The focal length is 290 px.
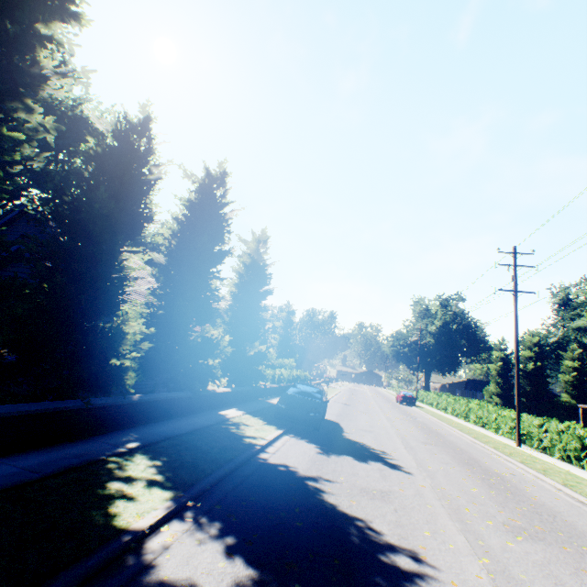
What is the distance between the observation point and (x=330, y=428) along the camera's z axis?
12.8 meters

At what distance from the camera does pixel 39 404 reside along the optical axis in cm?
572

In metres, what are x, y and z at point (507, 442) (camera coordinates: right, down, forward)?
(12.52, 8.71, 17.16)

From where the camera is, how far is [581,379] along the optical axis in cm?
4306

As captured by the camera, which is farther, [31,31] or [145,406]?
[145,406]

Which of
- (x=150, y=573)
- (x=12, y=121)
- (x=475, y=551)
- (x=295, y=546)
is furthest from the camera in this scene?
(x=12, y=121)

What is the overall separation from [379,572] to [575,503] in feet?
27.1

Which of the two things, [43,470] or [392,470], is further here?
[392,470]

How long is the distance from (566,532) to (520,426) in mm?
14670

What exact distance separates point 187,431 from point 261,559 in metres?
5.37

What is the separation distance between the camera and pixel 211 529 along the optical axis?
405cm

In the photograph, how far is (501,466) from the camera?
1105 centimetres

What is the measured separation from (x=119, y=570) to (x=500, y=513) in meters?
7.35

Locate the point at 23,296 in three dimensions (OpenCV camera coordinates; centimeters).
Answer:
(-493, 6, 536)

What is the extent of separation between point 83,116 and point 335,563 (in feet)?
50.4

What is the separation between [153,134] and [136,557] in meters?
10.6

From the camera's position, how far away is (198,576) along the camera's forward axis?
317 centimetres

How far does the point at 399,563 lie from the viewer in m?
3.97

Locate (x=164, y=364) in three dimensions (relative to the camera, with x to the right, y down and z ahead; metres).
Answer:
(-4.65, 2.57, 10.60)

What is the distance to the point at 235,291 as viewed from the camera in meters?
17.1

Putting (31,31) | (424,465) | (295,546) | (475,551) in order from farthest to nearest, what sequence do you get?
(424,465)
(31,31)
(475,551)
(295,546)

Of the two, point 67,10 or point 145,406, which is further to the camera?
point 145,406

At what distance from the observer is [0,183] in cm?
496
